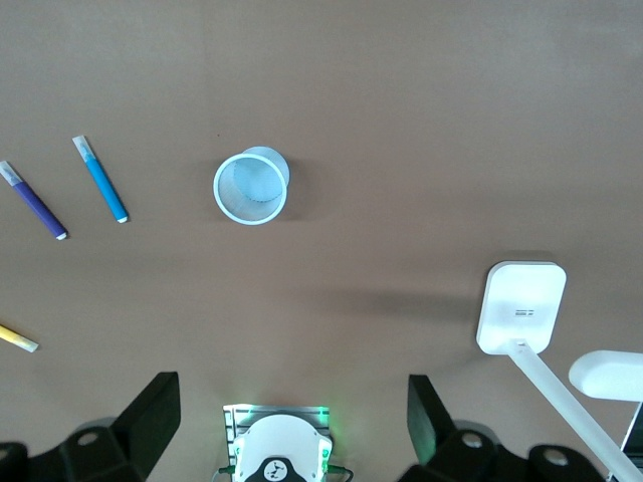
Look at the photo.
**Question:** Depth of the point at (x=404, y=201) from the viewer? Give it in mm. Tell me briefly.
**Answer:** From where the picture was taken, the point at (x=404, y=201) is about 584mm away.

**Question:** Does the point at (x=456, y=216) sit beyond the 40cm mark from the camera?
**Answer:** yes

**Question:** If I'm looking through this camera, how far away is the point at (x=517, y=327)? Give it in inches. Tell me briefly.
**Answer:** From the lens, the point at (x=517, y=327) is about 25.2in away.

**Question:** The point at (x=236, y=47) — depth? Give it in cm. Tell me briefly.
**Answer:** Seen from the camera, the point at (x=236, y=47) lies at a depth of 51.0cm.

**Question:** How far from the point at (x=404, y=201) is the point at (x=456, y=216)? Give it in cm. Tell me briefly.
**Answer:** Going straight from the point at (x=456, y=216) to the point at (x=404, y=201) covers 8.5cm.

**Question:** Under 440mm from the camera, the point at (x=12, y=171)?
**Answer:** no

